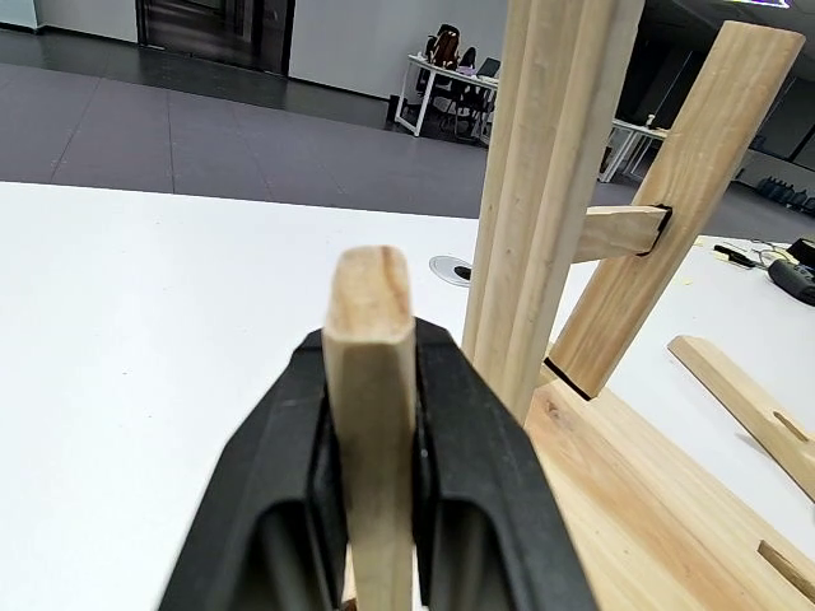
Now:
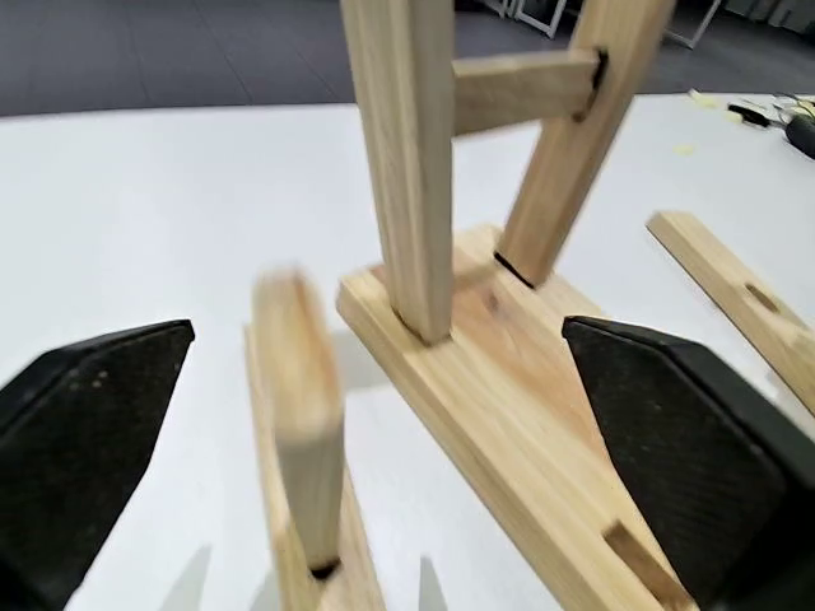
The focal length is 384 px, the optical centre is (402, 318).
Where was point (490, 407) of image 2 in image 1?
[573, 525]
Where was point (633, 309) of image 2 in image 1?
[675, 429]
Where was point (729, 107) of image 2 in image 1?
[715, 247]
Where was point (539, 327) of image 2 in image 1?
[602, 441]
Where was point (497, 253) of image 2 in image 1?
[548, 362]
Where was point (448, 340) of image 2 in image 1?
hidden
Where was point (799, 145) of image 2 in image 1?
[782, 286]
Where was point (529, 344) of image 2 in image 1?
[595, 457]
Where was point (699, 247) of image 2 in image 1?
[723, 373]
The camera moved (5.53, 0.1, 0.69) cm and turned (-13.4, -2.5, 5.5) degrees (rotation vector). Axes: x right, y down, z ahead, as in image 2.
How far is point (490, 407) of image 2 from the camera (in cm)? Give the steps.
In image 1: (573, 525)
Lens distortion: small
With the camera's turn undone = (573, 525) rotated by (13.4, 2.5, -5.5) degrees = (592, 407)
Disparity in x = 592 − 490 = 102 px
Pixels from centre = 592 − 402 = 190 px
Depth = (focal length × move right − pixels from centre × move ahead) / disparity = (384 × 5.53 − 190 × 0.69) / 102 = (2123.52 − 131.1) / 102 = 1992.42 / 102 = 19.5 cm
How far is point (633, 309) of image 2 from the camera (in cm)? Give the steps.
In image 1: (675, 429)
Lens distortion: small
With the camera's turn undone = (675, 429) rotated by (13.4, 2.5, -5.5) degrees = (697, 311)
Disparity in x = 697 − 633 = 64 px
Pixels from centre = 697 − 402 = 295 px
Depth = (focal length × move right − pixels from centre × move ahead) / disparity = (384 × 5.53 − 295 × 0.69) / 64 = (2123.52 − 203.55) / 64 = 1919.97 / 64 = 30.0 cm
